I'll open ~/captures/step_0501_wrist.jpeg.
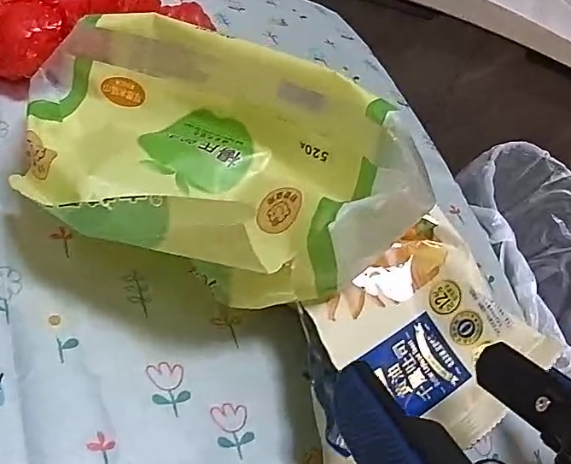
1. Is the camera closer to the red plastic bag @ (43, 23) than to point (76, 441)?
No.
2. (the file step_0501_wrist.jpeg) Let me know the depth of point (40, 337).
Somewhere near 186 mm.
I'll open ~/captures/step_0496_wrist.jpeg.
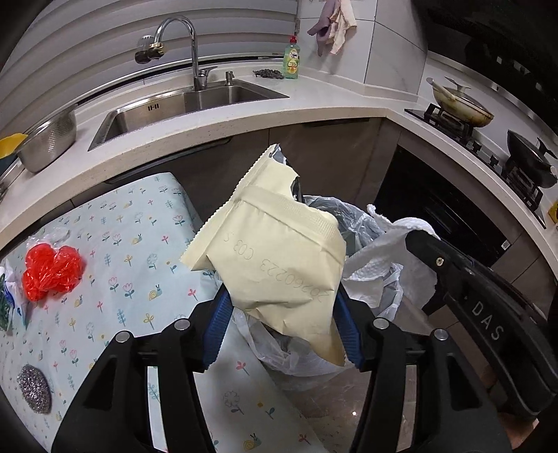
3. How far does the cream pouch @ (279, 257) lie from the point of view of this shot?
It's roughly 96 mm from the lens.
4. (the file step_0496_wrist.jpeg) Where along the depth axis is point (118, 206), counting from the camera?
The depth is 306 mm.
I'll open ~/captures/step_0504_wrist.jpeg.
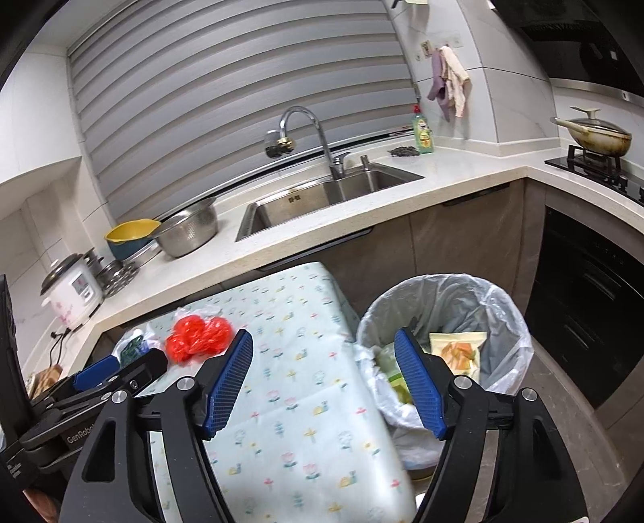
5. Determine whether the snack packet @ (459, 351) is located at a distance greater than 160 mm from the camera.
Yes.
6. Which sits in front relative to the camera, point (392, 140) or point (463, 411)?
Point (463, 411), by the look of it.
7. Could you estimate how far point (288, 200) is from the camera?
996 mm or so.
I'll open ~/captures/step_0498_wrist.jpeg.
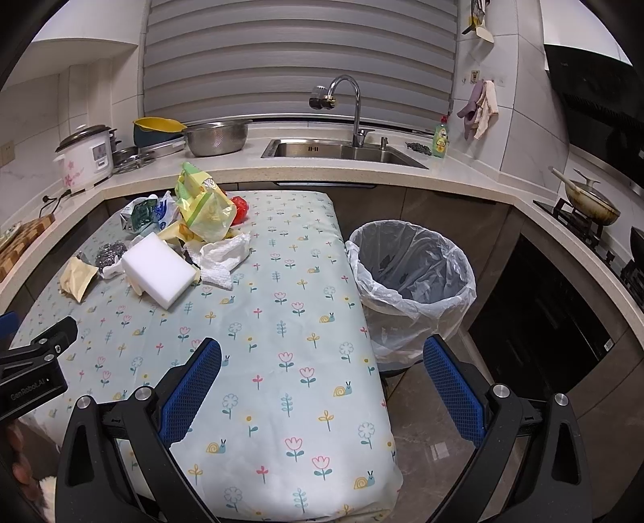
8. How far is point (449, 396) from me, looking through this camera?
Looks like 79 mm.
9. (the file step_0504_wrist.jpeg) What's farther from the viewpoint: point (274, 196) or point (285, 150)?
Point (274, 196) is the more distant one.
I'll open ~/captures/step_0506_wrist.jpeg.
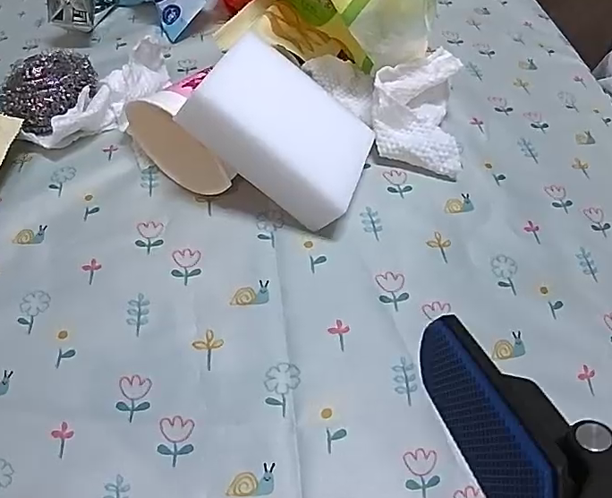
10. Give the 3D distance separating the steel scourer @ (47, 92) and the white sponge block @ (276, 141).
~174 mm
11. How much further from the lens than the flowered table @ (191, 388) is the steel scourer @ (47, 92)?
I'd say 85 mm.
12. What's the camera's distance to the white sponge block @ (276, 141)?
Looks like 275 mm.
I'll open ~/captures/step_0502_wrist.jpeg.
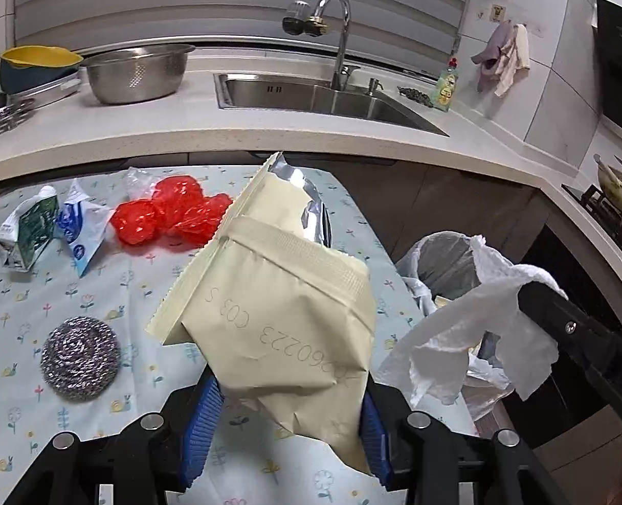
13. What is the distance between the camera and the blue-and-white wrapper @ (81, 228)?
Maybe 284 mm.
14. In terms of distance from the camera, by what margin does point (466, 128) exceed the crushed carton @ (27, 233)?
Estimated 647 mm.
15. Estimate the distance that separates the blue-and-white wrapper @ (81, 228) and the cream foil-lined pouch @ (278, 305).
Roughly 312 mm in a straight line.
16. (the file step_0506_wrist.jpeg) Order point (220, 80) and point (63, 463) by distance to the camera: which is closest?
Point (63, 463), it seems.
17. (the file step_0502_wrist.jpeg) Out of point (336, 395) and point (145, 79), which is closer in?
Point (336, 395).
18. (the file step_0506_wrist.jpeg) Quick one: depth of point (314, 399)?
Maybe 245 mm.
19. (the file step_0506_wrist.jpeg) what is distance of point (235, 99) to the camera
That's 268 mm.
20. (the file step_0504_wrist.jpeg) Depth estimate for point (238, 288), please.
The depth is 573 mm.
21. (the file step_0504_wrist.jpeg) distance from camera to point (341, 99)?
Close to 933 mm.
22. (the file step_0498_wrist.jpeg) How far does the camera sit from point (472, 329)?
1085 mm.
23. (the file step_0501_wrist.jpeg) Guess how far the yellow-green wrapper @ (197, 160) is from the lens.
About 200 mm from the camera.
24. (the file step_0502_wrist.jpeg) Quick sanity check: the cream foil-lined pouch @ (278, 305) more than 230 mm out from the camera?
No.
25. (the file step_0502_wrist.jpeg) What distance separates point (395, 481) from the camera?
About 60 mm.
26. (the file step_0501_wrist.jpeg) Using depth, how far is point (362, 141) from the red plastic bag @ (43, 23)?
It comes to 182 mm.
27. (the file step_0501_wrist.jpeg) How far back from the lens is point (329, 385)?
The depth is 209 mm.
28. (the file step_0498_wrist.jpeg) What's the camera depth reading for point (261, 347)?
266 mm, roughly.
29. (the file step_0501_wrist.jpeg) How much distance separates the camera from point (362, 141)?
186 mm.
